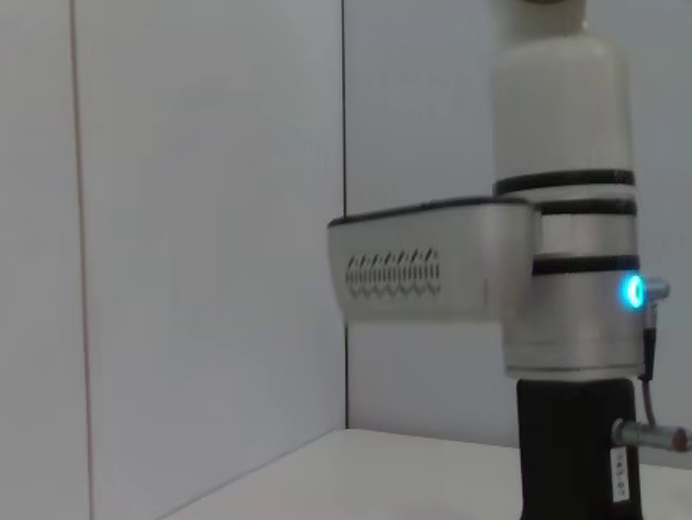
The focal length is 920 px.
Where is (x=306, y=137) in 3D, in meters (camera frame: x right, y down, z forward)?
(-0.037, -0.116, 0.873)

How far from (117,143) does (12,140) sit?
0.09m

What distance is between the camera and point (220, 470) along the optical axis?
2.454ft

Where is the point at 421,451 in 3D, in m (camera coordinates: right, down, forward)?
(0.073, 0.185, 0.888)

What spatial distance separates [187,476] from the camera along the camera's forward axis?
708 millimetres

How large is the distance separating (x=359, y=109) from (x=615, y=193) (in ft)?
1.95

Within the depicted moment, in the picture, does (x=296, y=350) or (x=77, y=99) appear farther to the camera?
(x=296, y=350)

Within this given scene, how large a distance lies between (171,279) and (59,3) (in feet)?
0.68

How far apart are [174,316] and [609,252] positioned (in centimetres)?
40.3

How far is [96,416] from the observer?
0.62m

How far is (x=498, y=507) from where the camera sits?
2.421 feet

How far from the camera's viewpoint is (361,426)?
975 mm

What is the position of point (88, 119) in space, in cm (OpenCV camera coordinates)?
(-17.0, -9.3, 61.2)

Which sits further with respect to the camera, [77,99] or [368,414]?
[368,414]

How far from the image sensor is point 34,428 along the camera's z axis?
56.9cm

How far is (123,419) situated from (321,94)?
1.296 ft

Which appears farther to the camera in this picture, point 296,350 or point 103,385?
point 296,350

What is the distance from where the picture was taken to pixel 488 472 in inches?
32.40

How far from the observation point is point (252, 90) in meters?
0.79

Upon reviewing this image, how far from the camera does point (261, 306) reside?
2.634 feet

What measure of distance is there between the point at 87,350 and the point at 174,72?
0.712 feet
